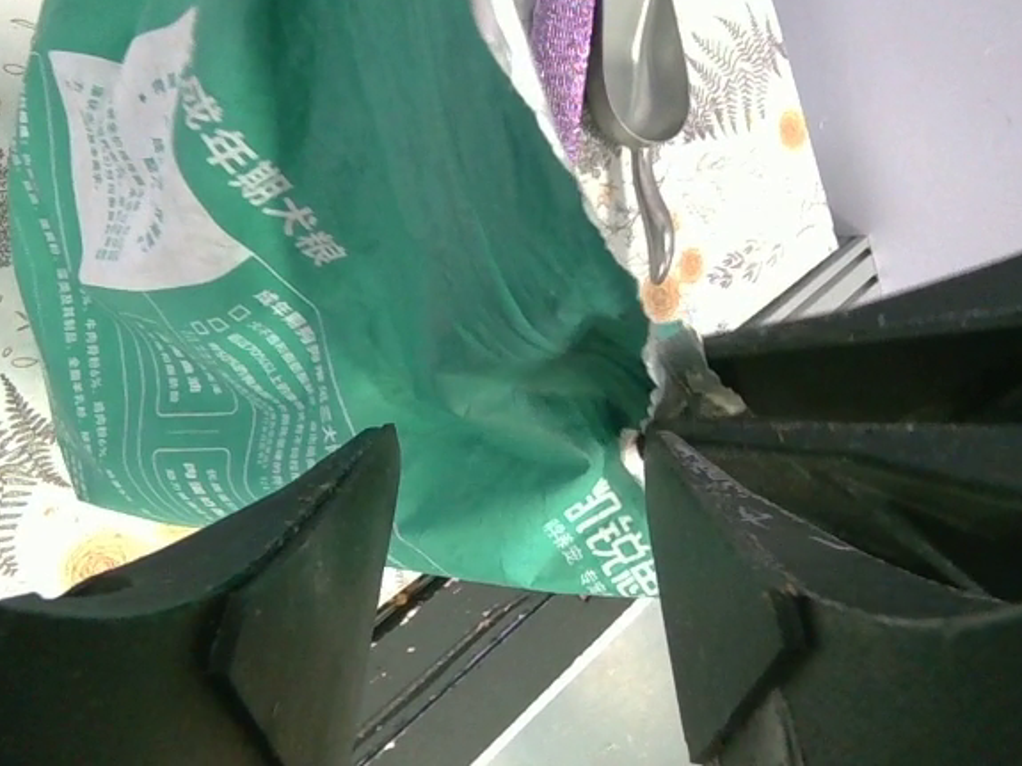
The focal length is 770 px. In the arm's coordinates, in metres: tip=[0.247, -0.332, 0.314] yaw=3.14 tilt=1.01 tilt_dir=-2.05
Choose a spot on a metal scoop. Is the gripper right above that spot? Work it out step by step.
Metal scoop: pixel (638, 71)
Where the gripper would land: (492, 438)
Error right in the image: about 0.296 m
Error up in the image: about 0.204 m
Image right, in the arm's axes = (cos(yaw), sin(yaw)) = (cos(3.14), sin(3.14)) = (-1.000, 0.002)
Image up, in the arm's axes = (-sin(yaw), cos(yaw)) = (-0.002, -1.000)
Move = error right * image right + error up * image up = 0.296 * (-1.000, 0.002) + 0.204 * (-0.002, -1.000) = (-0.296, -0.203) m
Goal = tip + move = (0.247, -0.332) + (-0.296, -0.203) = (-0.049, -0.535) m
Length of the move = sqrt((-0.296)^2 + (-0.203)^2) = 0.359 m
Lined up (within 0.02 m)? 0.359 >= 0.02, so no
